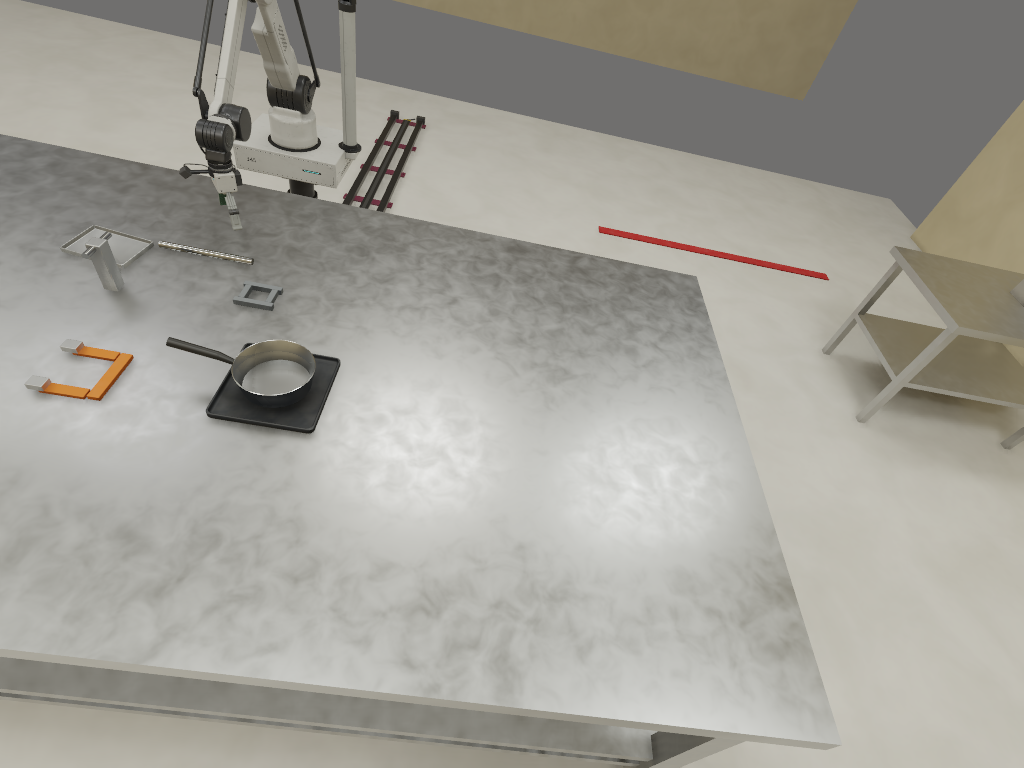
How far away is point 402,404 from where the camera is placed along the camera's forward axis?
4.431ft

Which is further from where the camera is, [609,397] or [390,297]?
[390,297]

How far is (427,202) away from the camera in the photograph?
12.215 feet

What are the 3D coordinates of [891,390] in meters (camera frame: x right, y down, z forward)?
(1.989, 0.034, 2.833)

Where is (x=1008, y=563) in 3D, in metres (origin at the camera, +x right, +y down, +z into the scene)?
(2.332, 0.843, 2.539)

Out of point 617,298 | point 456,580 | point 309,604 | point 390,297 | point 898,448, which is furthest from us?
point 898,448

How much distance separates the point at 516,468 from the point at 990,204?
5.00 metres

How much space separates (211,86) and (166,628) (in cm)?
470.6

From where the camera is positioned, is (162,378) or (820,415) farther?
(820,415)

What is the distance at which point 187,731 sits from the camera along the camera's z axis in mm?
1531

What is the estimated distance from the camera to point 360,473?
1.20m

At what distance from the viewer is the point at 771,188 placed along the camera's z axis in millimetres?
5098

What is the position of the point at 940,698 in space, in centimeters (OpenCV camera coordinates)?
(160.7, 118.0, 202.7)

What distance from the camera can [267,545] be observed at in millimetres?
1050

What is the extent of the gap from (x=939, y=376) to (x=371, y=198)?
349.5 cm

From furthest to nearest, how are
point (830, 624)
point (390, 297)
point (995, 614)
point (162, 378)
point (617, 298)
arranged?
1. point (995, 614)
2. point (830, 624)
3. point (617, 298)
4. point (390, 297)
5. point (162, 378)

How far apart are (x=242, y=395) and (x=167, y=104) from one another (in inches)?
152.38

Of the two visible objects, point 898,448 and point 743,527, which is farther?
point 898,448

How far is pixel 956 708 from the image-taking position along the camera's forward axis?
2.01 meters

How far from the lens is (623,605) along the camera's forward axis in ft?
3.63

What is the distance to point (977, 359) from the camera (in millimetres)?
3092

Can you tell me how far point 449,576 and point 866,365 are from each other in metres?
3.37

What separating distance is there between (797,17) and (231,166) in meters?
7.92
